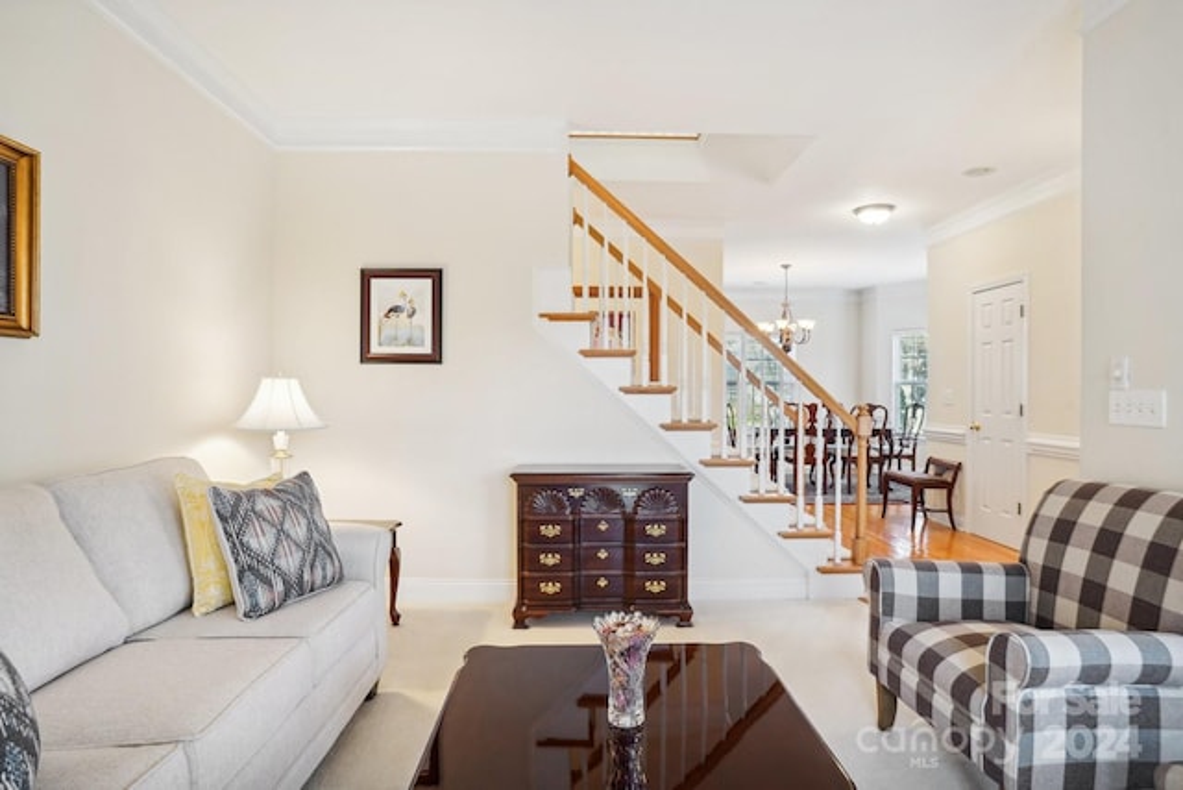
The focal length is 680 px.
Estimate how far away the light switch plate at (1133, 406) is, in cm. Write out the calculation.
Edge pixels: (1108, 407), (1166, 409)
Physical size: about 20.0 cm
Size in pixels = sqrt((1166 - 1108)^2 + (409 - 407)^2) = 58 px
Distance from the camera = focal length * physical size / size in pixels = 680 * 20.0 / 58 = 234.5 cm
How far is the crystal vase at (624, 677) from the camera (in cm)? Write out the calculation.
Edge pixels: (626, 612), (626, 728)
Physical size: about 26.9 cm
Size in pixels = 728 - 612 = 116 px
Distance from the camera = focal length * physical size / size in pixels = 680 * 26.9 / 116 = 157.7 cm
